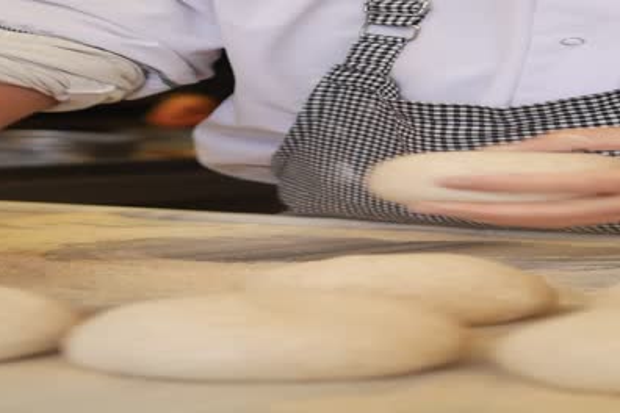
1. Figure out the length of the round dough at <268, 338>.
19.0 centimetres
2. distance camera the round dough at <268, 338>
80.6 centimetres
